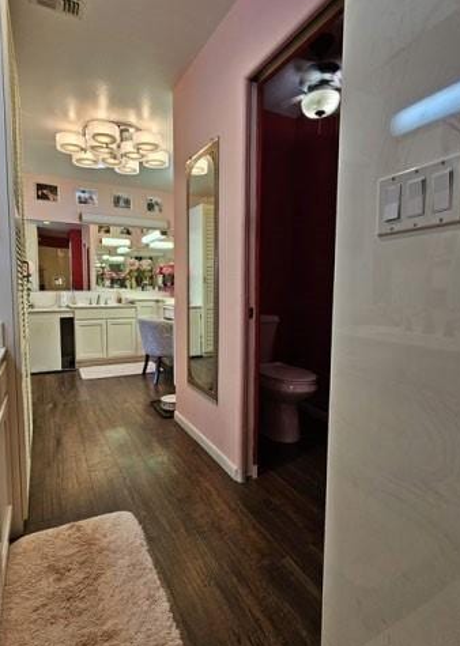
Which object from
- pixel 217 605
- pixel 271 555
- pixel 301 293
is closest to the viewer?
pixel 217 605

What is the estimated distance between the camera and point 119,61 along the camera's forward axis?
2.54m

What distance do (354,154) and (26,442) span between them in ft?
6.54

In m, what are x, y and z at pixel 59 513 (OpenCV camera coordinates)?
(-0.87, 0.97, 1.75)

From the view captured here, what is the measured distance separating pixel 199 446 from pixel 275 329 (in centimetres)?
116

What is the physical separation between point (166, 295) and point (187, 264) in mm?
3130

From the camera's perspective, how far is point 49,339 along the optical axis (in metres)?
4.59

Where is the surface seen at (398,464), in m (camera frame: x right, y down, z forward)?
(0.35, 0.30, 0.77)

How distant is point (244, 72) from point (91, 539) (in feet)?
7.97

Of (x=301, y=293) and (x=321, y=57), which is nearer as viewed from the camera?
(x=321, y=57)

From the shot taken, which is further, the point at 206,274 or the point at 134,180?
the point at 134,180

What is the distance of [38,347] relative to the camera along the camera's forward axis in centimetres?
453

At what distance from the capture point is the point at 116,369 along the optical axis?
4.86m

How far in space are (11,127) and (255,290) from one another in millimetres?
1436

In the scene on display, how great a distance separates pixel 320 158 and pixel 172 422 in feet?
8.47

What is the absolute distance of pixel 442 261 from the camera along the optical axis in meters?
0.68

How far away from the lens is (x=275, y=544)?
1.59m

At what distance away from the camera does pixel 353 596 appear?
2.90ft

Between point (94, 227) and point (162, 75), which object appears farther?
point (94, 227)

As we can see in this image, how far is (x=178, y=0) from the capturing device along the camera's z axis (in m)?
2.03

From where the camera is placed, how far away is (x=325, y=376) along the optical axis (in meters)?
3.20

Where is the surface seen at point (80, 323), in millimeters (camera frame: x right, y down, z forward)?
(-2032, 7, 4810)

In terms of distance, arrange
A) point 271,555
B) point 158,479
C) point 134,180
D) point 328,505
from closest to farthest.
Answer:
point 328,505, point 271,555, point 158,479, point 134,180
